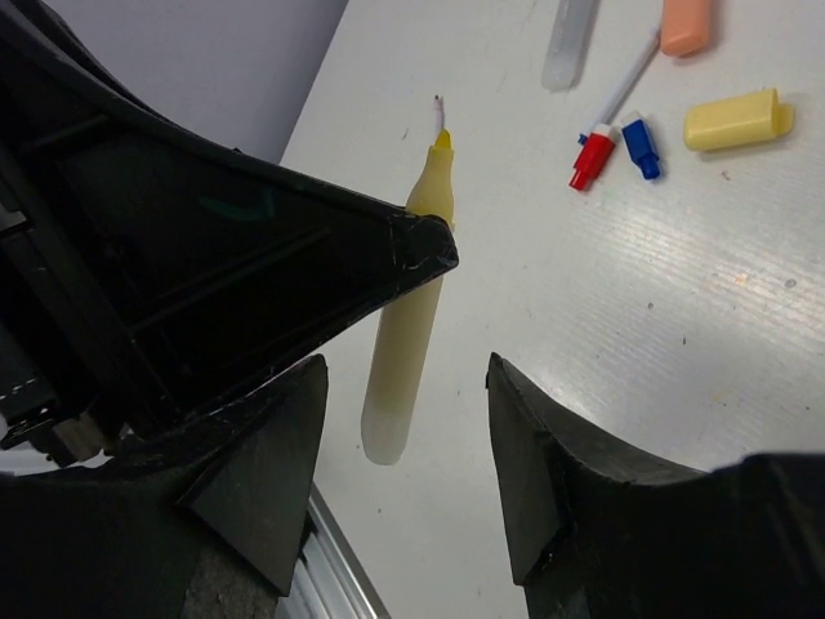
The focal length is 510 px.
### How far is the pale yellow pen from where the fingertips are?
1.3 centimeters

